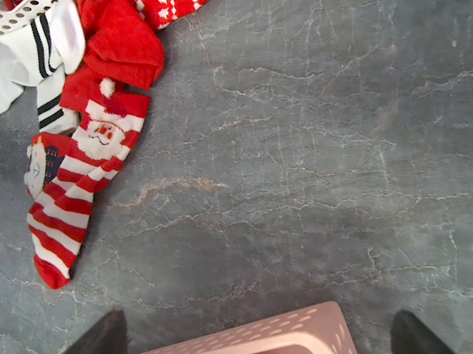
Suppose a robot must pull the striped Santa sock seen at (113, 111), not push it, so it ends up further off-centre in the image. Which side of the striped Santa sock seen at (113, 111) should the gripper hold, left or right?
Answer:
left
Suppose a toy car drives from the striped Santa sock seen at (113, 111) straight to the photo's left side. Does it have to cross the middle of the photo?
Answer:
no
